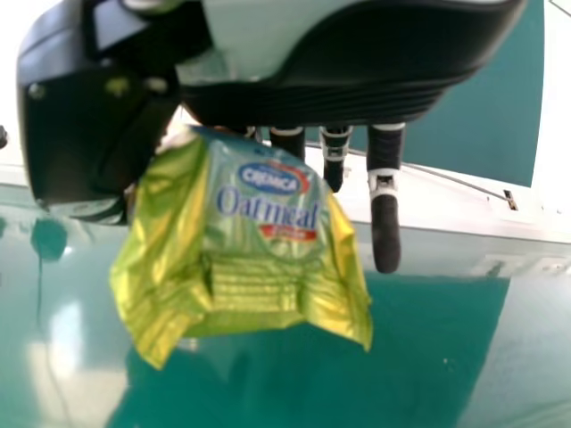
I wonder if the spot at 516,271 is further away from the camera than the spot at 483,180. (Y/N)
N.
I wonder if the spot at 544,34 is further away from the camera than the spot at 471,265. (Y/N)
Y.
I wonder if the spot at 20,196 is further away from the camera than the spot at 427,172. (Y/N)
N.
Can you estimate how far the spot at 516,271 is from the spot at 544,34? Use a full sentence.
The segment joining the spot at 544,34 and the spot at 516,271 has a length of 580mm.
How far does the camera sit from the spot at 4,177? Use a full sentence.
The depth at the spot at 4,177 is 385mm.
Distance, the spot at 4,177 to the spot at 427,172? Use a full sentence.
The distance from the spot at 4,177 to the spot at 427,172 is 677mm.
